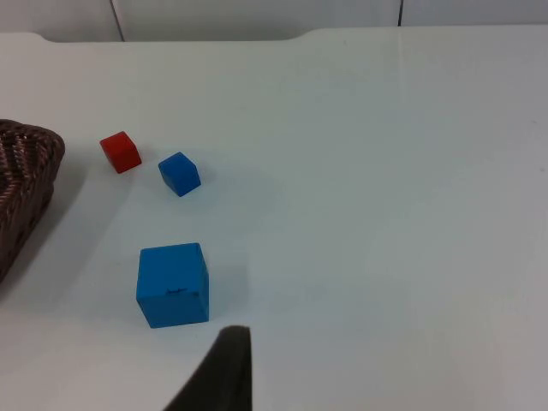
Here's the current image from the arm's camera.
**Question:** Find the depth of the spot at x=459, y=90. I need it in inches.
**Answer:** About 24.6 in.

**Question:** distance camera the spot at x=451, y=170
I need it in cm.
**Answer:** I'd say 53.9 cm.

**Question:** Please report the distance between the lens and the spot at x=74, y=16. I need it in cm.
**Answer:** 75.2 cm or so.

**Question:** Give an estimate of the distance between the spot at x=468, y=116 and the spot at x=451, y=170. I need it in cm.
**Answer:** Straight line: 9.4 cm.

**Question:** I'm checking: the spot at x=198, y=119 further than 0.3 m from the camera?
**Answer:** Yes

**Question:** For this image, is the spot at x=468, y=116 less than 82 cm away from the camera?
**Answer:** Yes

